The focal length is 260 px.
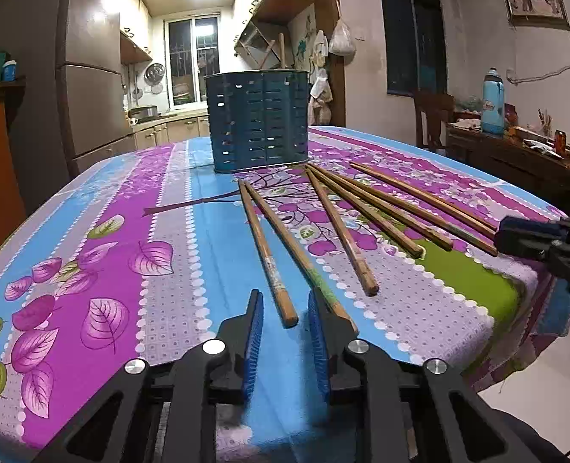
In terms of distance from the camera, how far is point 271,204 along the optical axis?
24.9 cm

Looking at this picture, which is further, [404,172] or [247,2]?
[247,2]

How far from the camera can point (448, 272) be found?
0.146m

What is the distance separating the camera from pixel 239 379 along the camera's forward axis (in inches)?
2.55

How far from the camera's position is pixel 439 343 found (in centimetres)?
10.1

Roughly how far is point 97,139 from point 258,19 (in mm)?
1890

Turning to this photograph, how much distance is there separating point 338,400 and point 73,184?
0.608 m

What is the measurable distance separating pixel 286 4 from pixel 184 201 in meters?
2.087

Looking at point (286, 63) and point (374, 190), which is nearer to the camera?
point (374, 190)

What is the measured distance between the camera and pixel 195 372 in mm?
61

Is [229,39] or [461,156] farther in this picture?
[229,39]

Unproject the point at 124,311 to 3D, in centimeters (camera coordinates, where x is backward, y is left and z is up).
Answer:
(-12.7, 9.3, -4.7)

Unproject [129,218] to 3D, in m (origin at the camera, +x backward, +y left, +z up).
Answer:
(-0.239, 0.161, 0.013)

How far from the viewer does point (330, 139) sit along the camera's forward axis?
0.582 metres

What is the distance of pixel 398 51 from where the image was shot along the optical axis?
1497mm

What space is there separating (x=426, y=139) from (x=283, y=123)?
190.6cm

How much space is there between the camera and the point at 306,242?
188 millimetres

